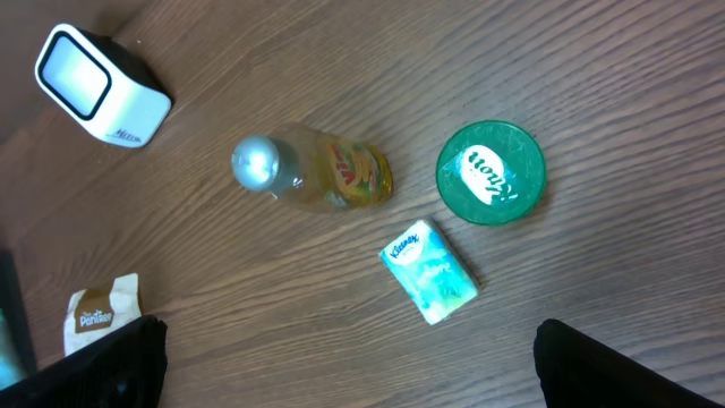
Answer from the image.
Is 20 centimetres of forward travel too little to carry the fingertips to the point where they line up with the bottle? nope
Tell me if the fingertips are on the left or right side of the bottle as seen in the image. right
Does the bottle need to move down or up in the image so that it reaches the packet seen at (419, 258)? down
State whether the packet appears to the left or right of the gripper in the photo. right
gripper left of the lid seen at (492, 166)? yep
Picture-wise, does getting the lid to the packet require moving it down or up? down
